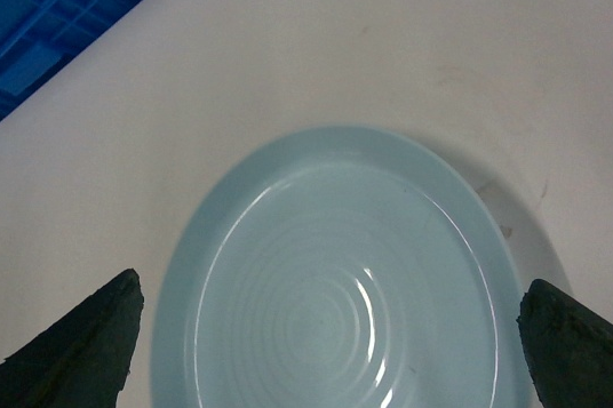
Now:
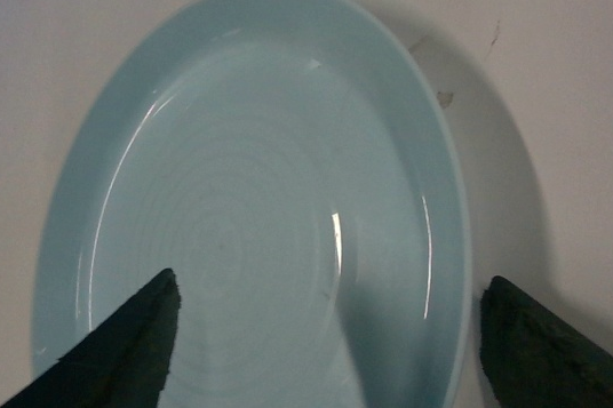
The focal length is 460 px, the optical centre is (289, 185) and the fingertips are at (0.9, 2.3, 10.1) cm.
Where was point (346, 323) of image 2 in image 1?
[428, 394]
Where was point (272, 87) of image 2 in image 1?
[365, 201]
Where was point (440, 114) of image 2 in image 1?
[504, 242]
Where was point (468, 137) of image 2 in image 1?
[523, 263]
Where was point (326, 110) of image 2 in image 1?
[411, 226]
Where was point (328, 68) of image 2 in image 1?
[413, 194]
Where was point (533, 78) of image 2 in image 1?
[571, 227]
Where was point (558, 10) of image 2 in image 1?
[588, 182]
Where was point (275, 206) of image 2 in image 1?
[369, 294]
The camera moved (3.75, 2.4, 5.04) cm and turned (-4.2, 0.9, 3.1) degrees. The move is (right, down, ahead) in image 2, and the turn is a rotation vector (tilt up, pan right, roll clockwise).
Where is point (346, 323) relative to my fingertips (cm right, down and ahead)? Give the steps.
In image 1: (428, 394)
Lens distortion: small
Corrected for the turn = (428, 394) rotated by (4.2, -0.9, -3.1) degrees = (426, 346)
Shift in x = 426 - 346 = 80 px
Pixels from centre = 426 - 289 = 137 px
Depth = (focal length · move right - pixels from centre · move ahead) / shift = (460 · 3.75 - 137 · 5.04) / 80 = (1725 - 690.48) / 80 = 1034.52 / 80 = 12.9 cm
Right of the camera = (x - centre x) · depth / focal length = (346 - 289) · 12.9 / 460 = 1.6 cm
Down from the camera = (y - centre y) · depth / focal length = (323 - 185) · 12.9 / 460 = 3.9 cm
Offset = (right, down, depth) - fingertips = (1.6, 3.9, 12.9) - (0.9, 2.3, 10.1) = (0.7, 1.6, 2.8) cm
Between the fingers? no
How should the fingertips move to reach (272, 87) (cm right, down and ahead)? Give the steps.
In image 1: (365, 201)
Lens distortion: small
Corrected for the turn = (365, 201) rotated by (4.2, -0.9, -3.1) degrees = (357, 163)
Shift in x = 357 - 272 = 85 px
Pixels from centre = 357 - 289 = 68 px
Depth = (focal length · move right - pixels from centre · move ahead) / shift = (460 · 3.75 - 68 · 5.04) / 85 = (1725 - 342.72) / 85 = 1382.28 / 85 = 16.3 cm
Right of the camera = (x - centre x) · depth / focal length = (272 - 289) · 16.3 / 460 = -0.6 cm
Down from the camera = (y - centre y) · depth / focal length = (87 - 185) · 16.3 / 460 = -3.5 cm
Offset = (right, down, depth) - fingertips = (-0.6, -3.5, 16.3) - (0.9, 2.3, 10.1) = (-1.5, -5.8, 6.2) cm
Between the fingers? no
